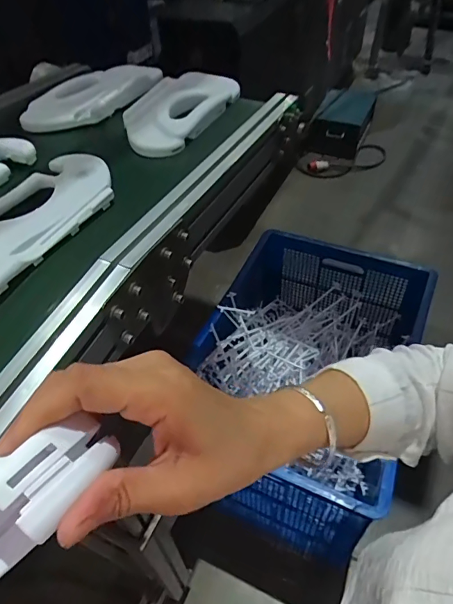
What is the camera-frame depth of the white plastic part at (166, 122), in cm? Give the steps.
Edge pixels: (137, 154), (227, 77)
Actual size across the view ≈ 19.1 cm
Size in the image = √((227 − 137)² + (154 − 77)²) = 118 px
Focal length ≈ 440 px
Depth = focal length × actual size / size in the image = 440 × 19.1 / 118 = 71.2 cm
